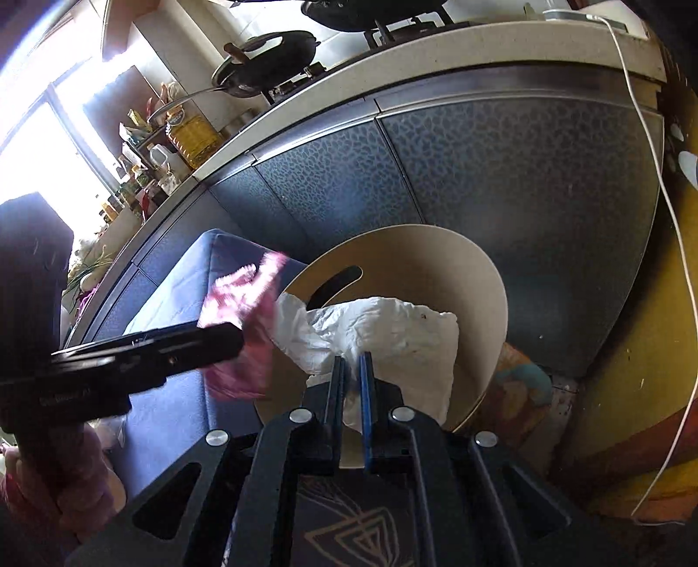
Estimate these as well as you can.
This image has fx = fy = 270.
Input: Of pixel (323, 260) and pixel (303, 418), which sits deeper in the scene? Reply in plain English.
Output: Pixel (323, 260) is the more distant one.
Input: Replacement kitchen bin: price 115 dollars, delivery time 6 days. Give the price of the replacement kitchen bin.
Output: 115 dollars
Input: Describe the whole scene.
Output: A gripper's dark jaws reach toward a beige bin holding a crumpled white item in a kitchen, while another dark gripper at the left holds something pink. Behind the bin is a curved counter with patterned grey-blue cabinet fronts, and dark pans sit on the stove above. Bottles and a container of yellow liquid stand near a bright window.
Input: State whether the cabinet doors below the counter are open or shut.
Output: Shut.
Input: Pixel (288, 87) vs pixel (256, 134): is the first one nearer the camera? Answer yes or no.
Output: No.
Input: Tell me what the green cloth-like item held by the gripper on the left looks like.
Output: It's pink, not green, and looks crumpled.
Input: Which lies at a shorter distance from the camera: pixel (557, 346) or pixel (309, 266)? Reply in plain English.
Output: The nearer one is pixel (309, 266).
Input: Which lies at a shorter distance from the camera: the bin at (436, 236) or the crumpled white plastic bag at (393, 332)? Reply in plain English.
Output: The crumpled white plastic bag is nearer.
